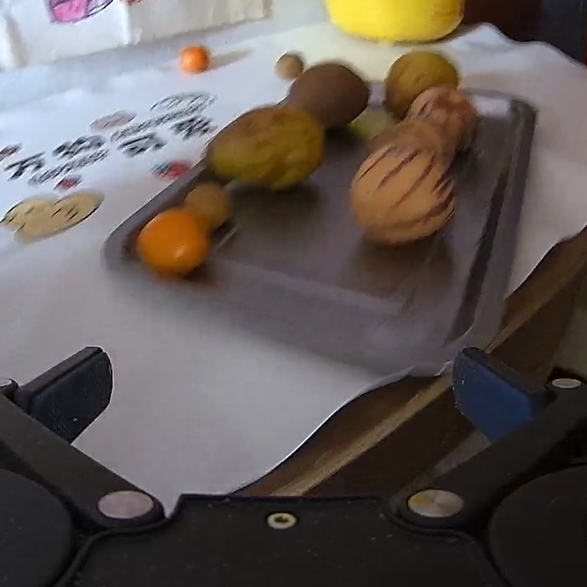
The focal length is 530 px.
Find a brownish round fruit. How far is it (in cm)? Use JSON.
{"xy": [403, 189], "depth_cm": 24.9}
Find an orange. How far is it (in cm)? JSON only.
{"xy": [175, 240], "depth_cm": 25.6}
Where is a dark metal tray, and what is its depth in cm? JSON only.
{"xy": [293, 272], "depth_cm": 26.6}
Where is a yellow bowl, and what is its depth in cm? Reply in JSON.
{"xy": [372, 1], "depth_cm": 54.0}
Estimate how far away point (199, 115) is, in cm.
44.8
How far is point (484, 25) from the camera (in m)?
0.69
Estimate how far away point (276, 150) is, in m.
0.30
